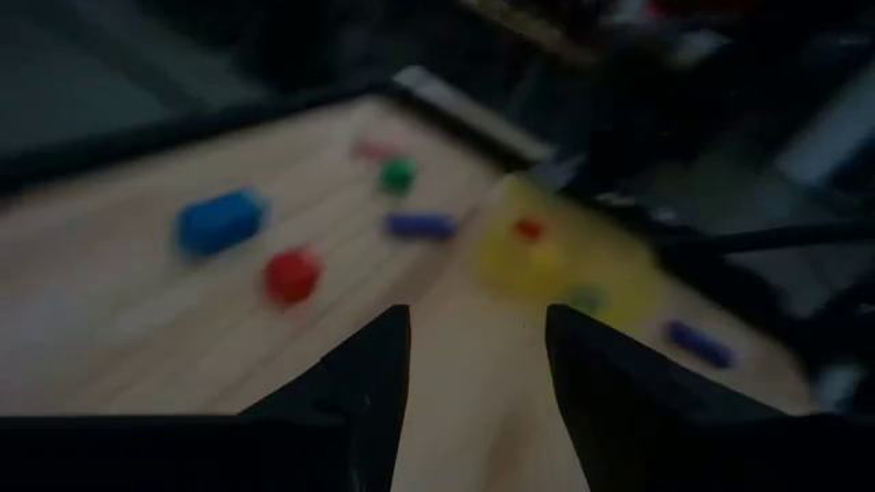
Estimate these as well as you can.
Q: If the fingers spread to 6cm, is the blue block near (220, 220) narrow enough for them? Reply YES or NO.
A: YES
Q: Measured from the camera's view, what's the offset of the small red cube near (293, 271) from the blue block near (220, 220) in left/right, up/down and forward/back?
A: 6.0cm right, 3.8cm down, 1.1cm back
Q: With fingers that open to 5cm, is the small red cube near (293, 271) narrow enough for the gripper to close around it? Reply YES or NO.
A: YES
